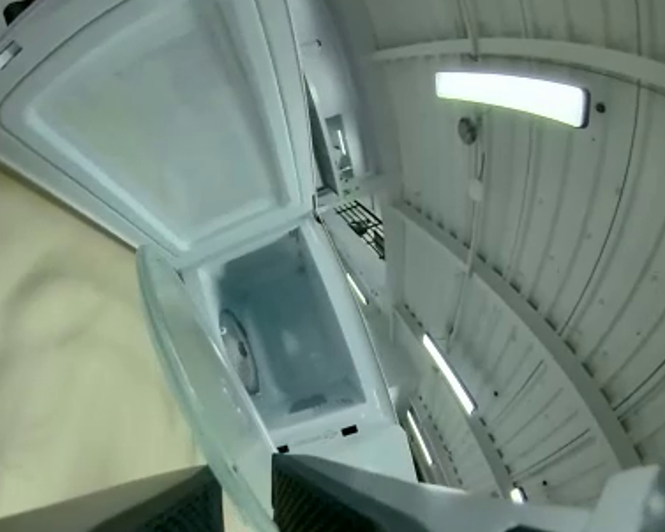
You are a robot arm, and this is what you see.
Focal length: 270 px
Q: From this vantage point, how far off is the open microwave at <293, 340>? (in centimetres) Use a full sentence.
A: The camera is separated from the open microwave at <293, 340> by 61.9 centimetres.
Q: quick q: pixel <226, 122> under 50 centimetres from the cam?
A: Yes.
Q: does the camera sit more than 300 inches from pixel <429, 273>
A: No.
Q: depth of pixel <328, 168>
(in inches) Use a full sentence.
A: Pixel <328, 168> sits 120.6 inches from the camera.
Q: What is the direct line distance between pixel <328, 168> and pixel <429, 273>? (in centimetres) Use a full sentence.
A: The distance separating pixel <328, 168> and pixel <429, 273> is roughly 206.1 centimetres.
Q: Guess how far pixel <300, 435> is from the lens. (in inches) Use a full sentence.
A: The distance between the lens and pixel <300, 435> is 12.9 inches.
